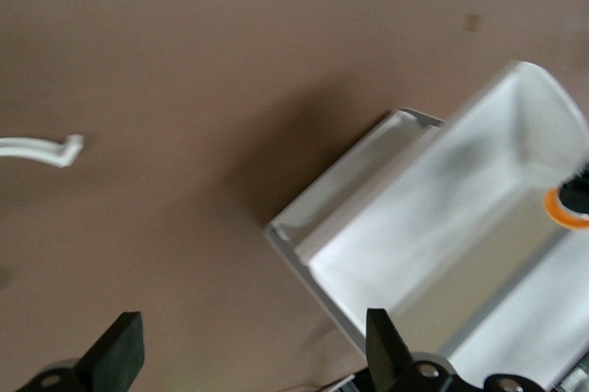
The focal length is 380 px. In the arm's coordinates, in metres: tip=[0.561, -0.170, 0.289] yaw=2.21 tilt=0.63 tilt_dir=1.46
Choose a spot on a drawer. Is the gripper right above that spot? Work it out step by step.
Drawer: at (433, 239)
Where the gripper would land: (137, 116)
Offset right in the picture ~ 0.278 m
Offset up in the picture ~ -0.151 m
Picture right, in the arm's axes = (cos(yaw), sin(yaw)) = (cos(2.21), sin(2.21)) = (-0.597, 0.803)
Picture up, in the arm's axes = (-sin(yaw), cos(yaw)) = (-0.803, -0.597)
Move = offset right * picture right + offset up * picture up = 0.278 * (-0.597, 0.803) + (-0.151) * (-0.803, -0.597) = (-0.045, 0.313) m
Target = tip + move = (0.561, -0.170) + (-0.045, 0.313) = (0.516, 0.143) m
Distance to move = sqrt((-0.045)**2 + 0.313**2) = 0.316 m
Lined up (within 0.02 m)? 0.316 >= 0.02, so no
